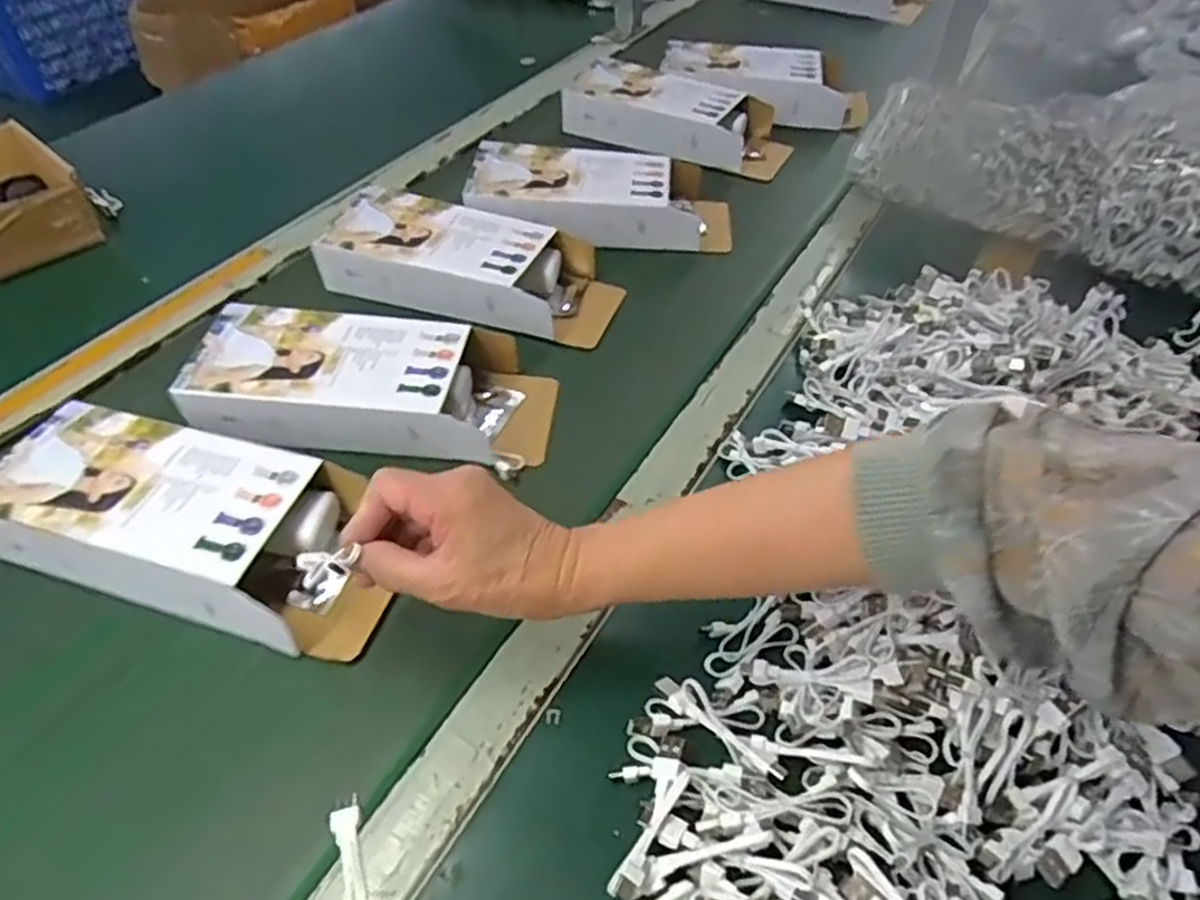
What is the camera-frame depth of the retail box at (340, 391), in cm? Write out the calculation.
Edge pixels: (185, 362), (554, 413)
Physical size parallel to the image plane: about 27.6 cm
Apparent size = sqrt((554 - 185)^2 + (413 - 362)^2) = 373 px
Focal length: about 760 px
Distance = focal length * physical size / apparent size = 760 * 27.6 / 373 = 56.2 cm
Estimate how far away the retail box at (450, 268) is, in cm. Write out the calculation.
Edge pixels: (327, 231), (624, 300)
Physical size parallel to the image plane: about 26.9 cm
Apparent size = sqrt((624 - 327)^2 + (300 - 231)^2) = 305 px
Distance = focal length * physical size / apparent size = 760 * 26.9 / 305 = 67.0 cm
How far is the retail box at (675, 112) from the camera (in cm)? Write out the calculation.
Edge pixels: (560, 93), (792, 149)
Physical size parallel to the image plane: about 27.3 cm
Apparent size = sqrt((792 - 560)^2 + (149 - 93)^2) = 239 px
Distance = focal length * physical size / apparent size = 760 * 27.3 / 239 = 86.8 cm
